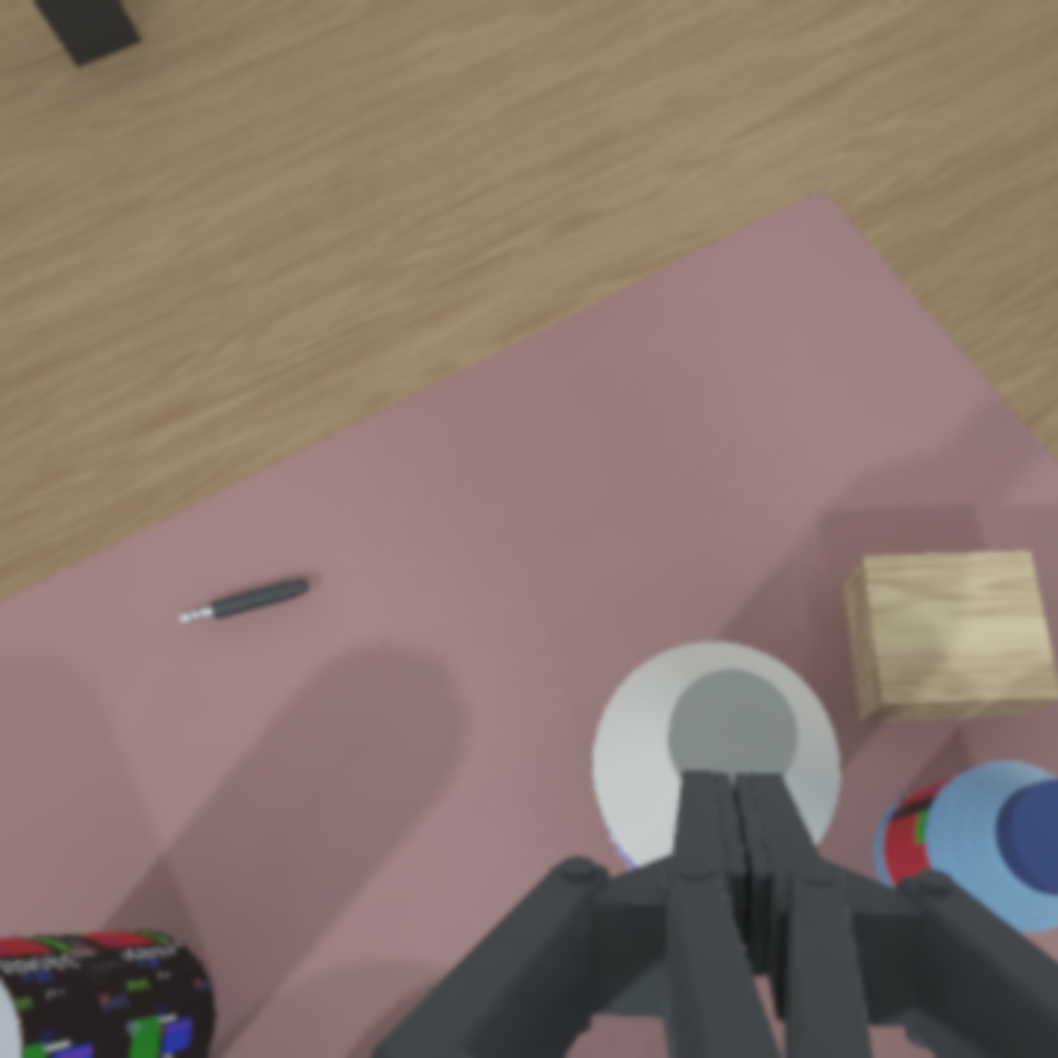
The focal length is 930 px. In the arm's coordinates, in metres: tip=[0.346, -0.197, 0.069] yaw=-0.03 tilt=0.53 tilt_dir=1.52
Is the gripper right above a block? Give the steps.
Block: at (947, 636)
Going straight down, the gripper lands at: (699, 842)
Offset right in the picture ≈ 0.099 m
Offset up in the picture ≈ 0.083 m
Picture right, in the arm's axes = (cos(yaw), sin(yaw)) = (cos(-0.03), sin(-0.03)) = (1.000, -0.030)
Picture up, in the arm's axes = (-sin(yaw), cos(yaw)) = (0.030, 1.000)
Move = offset right × picture right + offset up × picture up = 0.099 × (1.000, -0.030) + 0.083 × (0.030, 1.000) = (0.101, 0.080) m
New position = tip + move = (0.346, -0.197) + (0.101, 0.080) = (0.447, -0.117) m
Length of the move = √(0.101² + 0.080²) = 0.129 m
Lined up (within 0.02 m)? 0.129 ≥ 0.02, so no
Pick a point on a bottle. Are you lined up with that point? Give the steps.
Bottle: at (709, 736)
Going straight down, the gripper lands at: (699, 842)
Offset right in the picture ≈ -0.001 m
Offset up in the picture ≈ 0.022 m
Picture right, in the arm's axes = (cos(yaw), sin(yaw)) = (cos(-0.03), sin(-0.03)) = (1.000, -0.030)
Picture up, in the arm's axes = (-sin(yaw), cos(yaw)) = (0.030, 1.000)
Move = offset right × picture right + offset up × picture up = -0.001 × (1.000, -0.030) + 0.022 × (0.030, 1.000) = (0.000, 0.022) m
New position = tip + move = (0.346, -0.197) + (0.000, 0.022) = (0.346, -0.175) m
Length of the move = √(0.000² + 0.022²) = 0.022 m
Lined up (within 0.02 m)? 0.022 ≥ 0.02, so no
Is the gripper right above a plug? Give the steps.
Plug: at (251, 601)
Going straight down, the gripper lands at: (699, 842)
Offset right in the picture ≈ -0.180 m
Offset up in the picture ≈ 0.096 m
Picture right, in the arm's axes = (cos(yaw), sin(yaw)) = (cos(-0.03), sin(-0.03)) = (1.000, -0.030)
Picture up, in the arm's axes = (-sin(yaw), cos(yaw)) = (0.030, 1.000)
Move = offset right × picture right + offset up × picture up = -0.180 × (1.000, -0.030) + 0.096 × (0.030, 1.000) = (-0.177, 0.101) m
New position = tip + move = (0.346, -0.197) + (-0.177, 0.101) = (0.169, -0.096) m
Length of the move = √((-0.177)² + 0.101²) = 0.204 m
Lined up (within 0.02 m)? 0.204 ≥ 0.02, so no
